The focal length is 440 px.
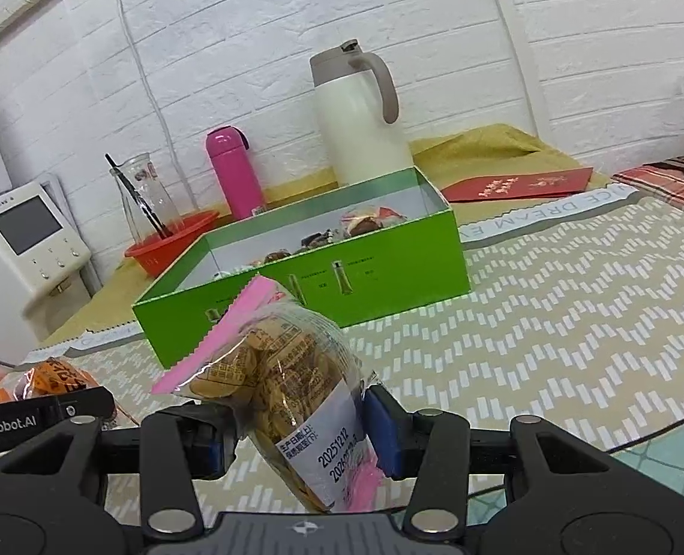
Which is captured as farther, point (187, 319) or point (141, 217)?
point (141, 217)

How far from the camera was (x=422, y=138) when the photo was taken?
776mm

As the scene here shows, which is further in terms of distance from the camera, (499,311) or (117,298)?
(117,298)

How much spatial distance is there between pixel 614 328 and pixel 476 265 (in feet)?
0.527

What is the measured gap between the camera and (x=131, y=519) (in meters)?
0.209

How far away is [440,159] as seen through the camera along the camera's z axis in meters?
0.761

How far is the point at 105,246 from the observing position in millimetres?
889

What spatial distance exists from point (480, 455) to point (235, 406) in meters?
0.063

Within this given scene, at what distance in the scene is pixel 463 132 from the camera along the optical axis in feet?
2.512

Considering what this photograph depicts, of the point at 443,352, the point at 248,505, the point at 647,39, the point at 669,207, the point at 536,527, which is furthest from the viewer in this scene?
the point at 647,39

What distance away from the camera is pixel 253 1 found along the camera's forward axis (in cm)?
69.0

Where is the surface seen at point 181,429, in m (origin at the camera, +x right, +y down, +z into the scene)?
(-0.034, 0.033, 0.087)

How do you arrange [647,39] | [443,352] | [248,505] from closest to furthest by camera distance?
1. [248,505]
2. [443,352]
3. [647,39]

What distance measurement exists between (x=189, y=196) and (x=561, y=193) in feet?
2.198

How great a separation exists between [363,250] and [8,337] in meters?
0.798

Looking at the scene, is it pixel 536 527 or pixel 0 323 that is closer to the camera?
pixel 536 527

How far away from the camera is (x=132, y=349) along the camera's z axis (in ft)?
1.511

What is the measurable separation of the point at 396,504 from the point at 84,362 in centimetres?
44.8

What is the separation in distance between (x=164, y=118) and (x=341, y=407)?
2.690 feet

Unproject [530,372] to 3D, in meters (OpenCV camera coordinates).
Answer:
(0.109, 0.054, 0.237)

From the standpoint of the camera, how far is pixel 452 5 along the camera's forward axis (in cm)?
67.6

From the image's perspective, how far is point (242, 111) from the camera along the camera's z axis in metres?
0.774

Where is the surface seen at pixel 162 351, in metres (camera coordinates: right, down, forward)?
(-0.159, 0.066, 0.374)
